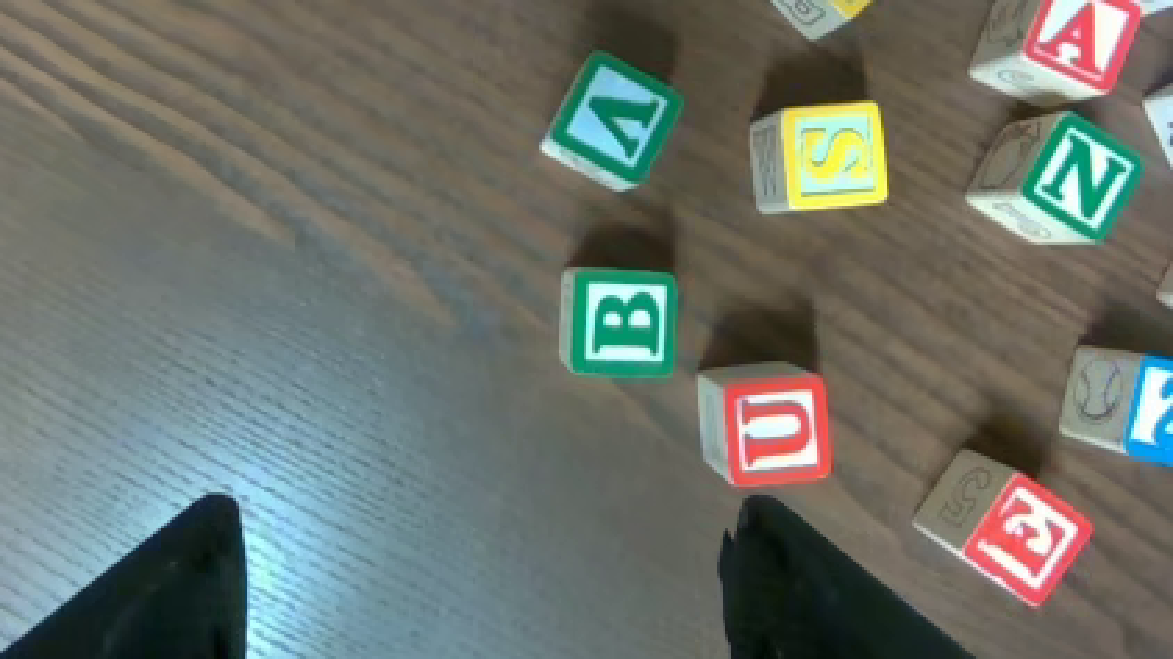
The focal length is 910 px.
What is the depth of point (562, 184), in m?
0.291
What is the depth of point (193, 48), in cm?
29.0
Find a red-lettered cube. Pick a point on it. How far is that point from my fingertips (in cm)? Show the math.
Where the fingertips would meet: pixel (469, 549), depth ≈ 9.5 cm
Red-lettered cube: pixel (765, 412), depth ≈ 26.1 cm
Forward = object depth - fingertip depth = 26.1 - 9.5 = 16.6 cm
Right of the fingertips ≈ 8.4 cm
Down from the fingertips ≈ 1.9 cm
Distance = √(forward² + right² + down²) = √(16.6² + 8.4² + 1.9²) = 18.7 cm
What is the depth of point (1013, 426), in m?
0.293
